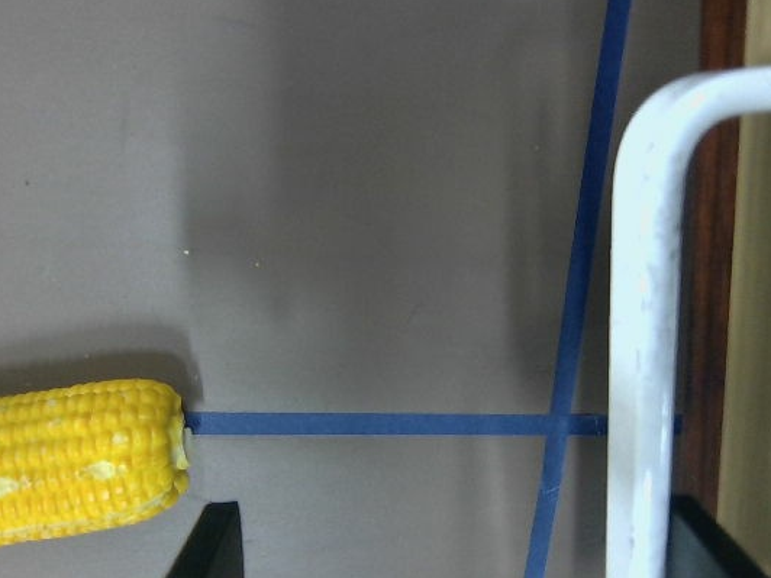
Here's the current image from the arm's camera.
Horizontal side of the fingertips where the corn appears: left
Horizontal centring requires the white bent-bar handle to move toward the left.
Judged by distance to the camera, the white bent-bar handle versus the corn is closer.
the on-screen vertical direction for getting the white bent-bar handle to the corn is down
